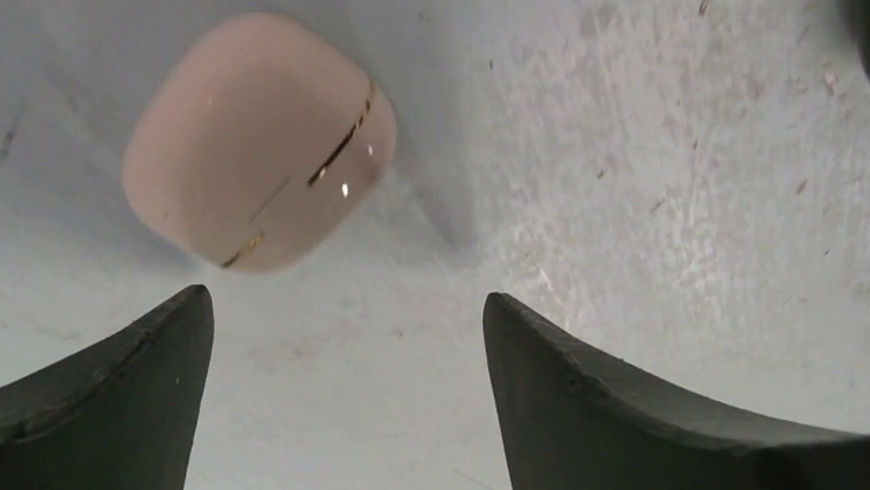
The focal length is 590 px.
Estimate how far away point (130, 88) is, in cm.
12.3
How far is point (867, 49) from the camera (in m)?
0.112
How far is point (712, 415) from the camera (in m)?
0.075
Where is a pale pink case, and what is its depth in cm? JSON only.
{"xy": [257, 156], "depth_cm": 11.6}
